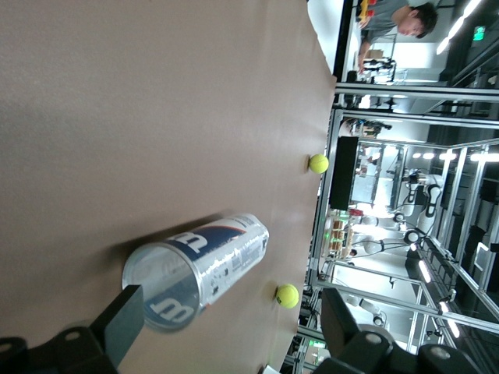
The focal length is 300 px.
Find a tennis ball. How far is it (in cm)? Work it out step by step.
Location: (286, 295)
Edge pixels: (287, 284), (287, 308)
Size in the image = 308 − 284 = 24 px
Real size ≈ 6.7 cm
Distance = focal length × real size / size in the image = 300 × 6.7 / 24 = 83.8 cm
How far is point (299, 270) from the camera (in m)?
1.227
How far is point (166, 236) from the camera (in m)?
0.310
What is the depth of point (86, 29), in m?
0.190
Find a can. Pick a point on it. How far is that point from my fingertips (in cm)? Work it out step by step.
Where the fingertips would meet: at (233, 304), depth ≈ 16.4 cm
Can: at (185, 270), depth ≈ 24.6 cm
Ahead = object depth − fingertip depth = 24.6 − 16.4 = 8.2 cm
Right of the fingertips ≈ -4.3 cm
Down from the fingertips ≈ 0.3 cm
Straight-line distance = √(ahead² + right² + down²) = √(8.2² + (-4.3)² + 0.3²) = 9.3 cm
